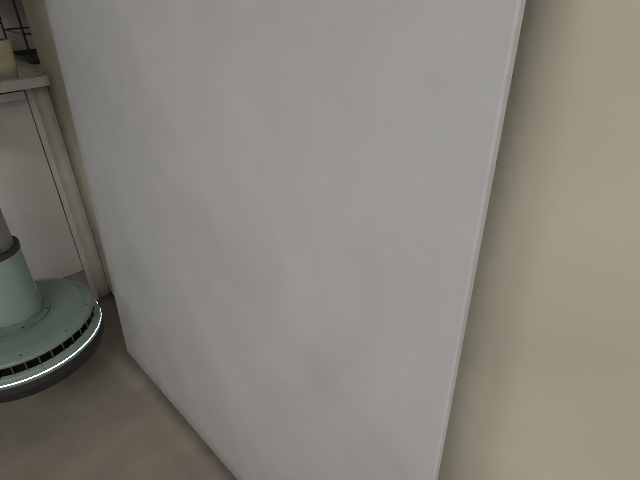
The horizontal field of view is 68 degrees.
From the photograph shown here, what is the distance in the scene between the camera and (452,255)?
1.614 feet

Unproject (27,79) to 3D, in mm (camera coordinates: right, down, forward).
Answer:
(-903, -496, 1469)

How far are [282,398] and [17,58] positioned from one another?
172.4cm

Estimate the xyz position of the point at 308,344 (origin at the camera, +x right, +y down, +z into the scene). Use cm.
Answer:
(-1.8, 16.6, 75.6)

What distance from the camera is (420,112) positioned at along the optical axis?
18.33 inches

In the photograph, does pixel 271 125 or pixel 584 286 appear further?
pixel 271 125

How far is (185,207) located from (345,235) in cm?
44.5

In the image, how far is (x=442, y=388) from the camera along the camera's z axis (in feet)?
1.85

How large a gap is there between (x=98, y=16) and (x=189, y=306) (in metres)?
0.63

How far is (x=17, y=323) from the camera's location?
1.35 m

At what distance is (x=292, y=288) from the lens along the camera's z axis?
2.424ft

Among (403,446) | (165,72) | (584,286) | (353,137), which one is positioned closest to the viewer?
(584,286)

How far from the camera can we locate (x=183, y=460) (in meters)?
1.28

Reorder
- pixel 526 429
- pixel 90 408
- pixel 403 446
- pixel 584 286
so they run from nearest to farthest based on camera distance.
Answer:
pixel 584 286
pixel 526 429
pixel 403 446
pixel 90 408

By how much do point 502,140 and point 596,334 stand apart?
21.3 centimetres

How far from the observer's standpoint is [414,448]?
25.22 inches

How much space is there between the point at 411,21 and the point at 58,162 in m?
1.57

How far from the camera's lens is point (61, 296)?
4.890 ft

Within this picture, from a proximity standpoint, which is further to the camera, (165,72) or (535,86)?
(165,72)

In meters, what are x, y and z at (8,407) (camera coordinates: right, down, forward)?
(-0.953, 0.513, 1.456)

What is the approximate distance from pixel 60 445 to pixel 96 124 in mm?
893

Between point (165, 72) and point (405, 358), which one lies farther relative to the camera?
point (165, 72)

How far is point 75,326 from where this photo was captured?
4.503 feet
